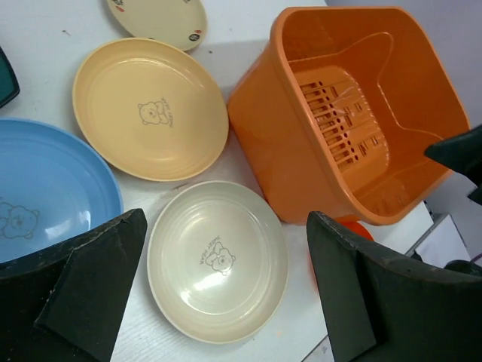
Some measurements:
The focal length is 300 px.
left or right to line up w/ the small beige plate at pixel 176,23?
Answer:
Left.
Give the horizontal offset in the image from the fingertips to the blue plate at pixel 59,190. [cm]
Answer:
18.4 centimeters to the left.
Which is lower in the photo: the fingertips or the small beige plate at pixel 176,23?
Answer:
The fingertips.
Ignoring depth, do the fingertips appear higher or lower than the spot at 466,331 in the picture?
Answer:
Higher.
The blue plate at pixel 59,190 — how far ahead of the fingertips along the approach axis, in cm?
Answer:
Approximately 11.1 centimeters.
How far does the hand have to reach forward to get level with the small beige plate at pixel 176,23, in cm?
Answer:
Approximately 40.1 centimeters.
